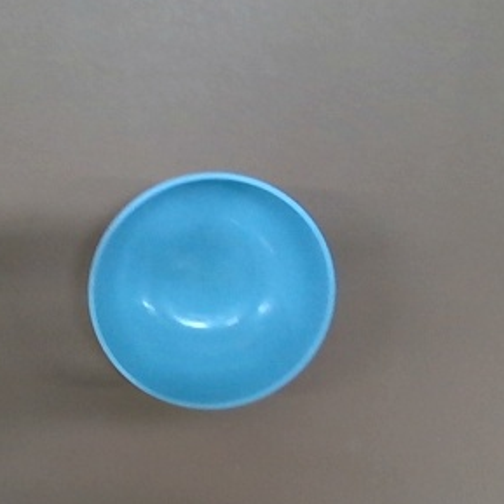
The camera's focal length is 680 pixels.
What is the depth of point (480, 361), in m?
0.45
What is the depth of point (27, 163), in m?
0.40
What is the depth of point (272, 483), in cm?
47.6
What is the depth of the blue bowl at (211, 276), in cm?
37.6
